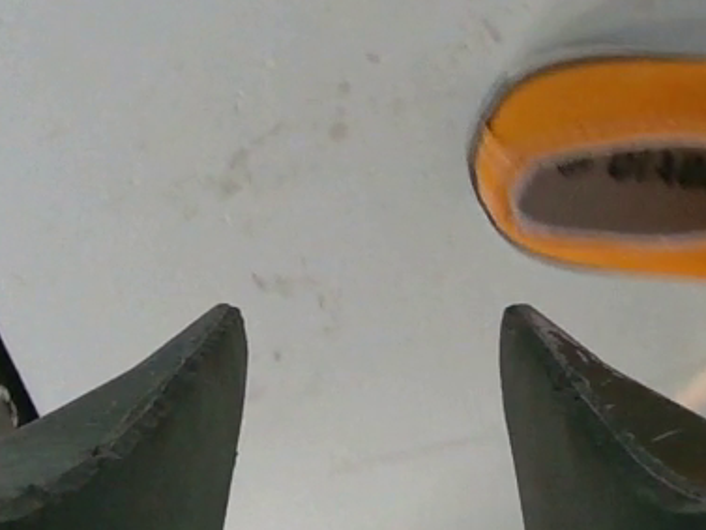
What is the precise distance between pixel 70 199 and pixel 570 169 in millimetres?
171

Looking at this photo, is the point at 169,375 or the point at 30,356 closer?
the point at 169,375

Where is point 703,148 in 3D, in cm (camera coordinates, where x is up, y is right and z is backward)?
(2.9, 8.6, -19.5)

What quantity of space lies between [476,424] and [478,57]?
0.126 metres

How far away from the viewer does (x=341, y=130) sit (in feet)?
0.846

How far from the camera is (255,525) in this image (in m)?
0.306

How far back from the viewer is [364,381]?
284 mm

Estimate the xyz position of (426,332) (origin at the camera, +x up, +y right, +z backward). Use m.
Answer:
(-0.023, 0.025, -0.276)

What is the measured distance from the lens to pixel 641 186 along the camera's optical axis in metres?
0.196

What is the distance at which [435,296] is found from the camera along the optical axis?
0.891 ft

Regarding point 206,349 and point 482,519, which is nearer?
point 206,349

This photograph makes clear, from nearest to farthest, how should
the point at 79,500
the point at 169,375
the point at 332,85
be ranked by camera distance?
the point at 79,500 < the point at 169,375 < the point at 332,85

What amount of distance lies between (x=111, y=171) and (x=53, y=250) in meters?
0.036

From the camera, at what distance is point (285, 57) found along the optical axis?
0.253 metres

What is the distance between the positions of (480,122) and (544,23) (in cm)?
3.6

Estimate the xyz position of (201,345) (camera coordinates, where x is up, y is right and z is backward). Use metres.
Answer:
(-0.012, -0.022, -0.121)

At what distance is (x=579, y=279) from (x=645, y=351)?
0.034 metres

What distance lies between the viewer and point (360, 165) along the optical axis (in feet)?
0.855

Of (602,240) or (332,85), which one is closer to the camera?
(602,240)

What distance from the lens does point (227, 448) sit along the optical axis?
0.133 metres

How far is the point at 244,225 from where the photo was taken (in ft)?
0.889

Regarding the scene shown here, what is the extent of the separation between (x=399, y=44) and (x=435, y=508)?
0.541 feet

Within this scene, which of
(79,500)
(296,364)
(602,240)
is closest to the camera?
(79,500)
